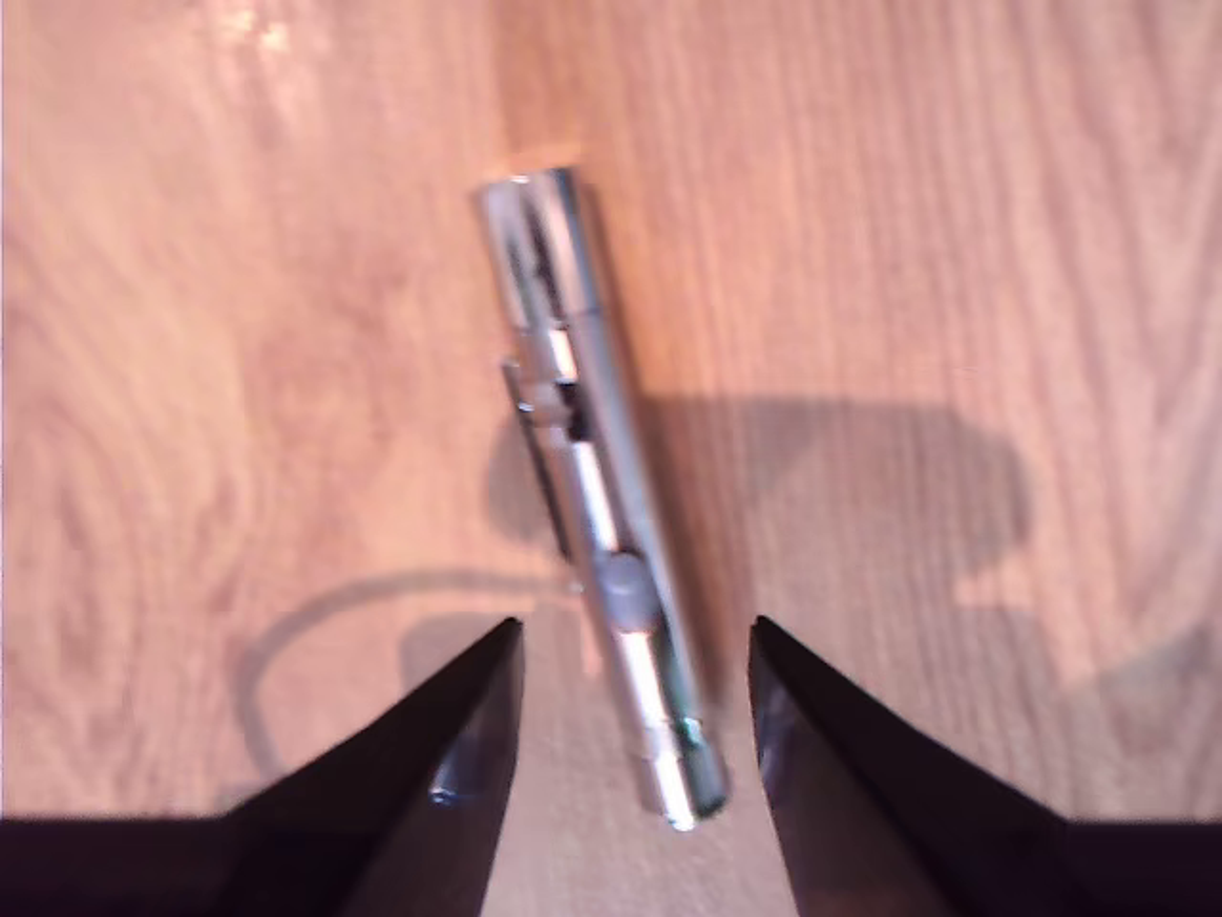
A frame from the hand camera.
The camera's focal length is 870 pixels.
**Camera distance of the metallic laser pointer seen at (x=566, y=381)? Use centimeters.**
12.9 cm.

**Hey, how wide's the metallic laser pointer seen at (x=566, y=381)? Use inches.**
0.7 in.

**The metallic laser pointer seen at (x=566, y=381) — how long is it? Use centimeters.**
10.7 cm.

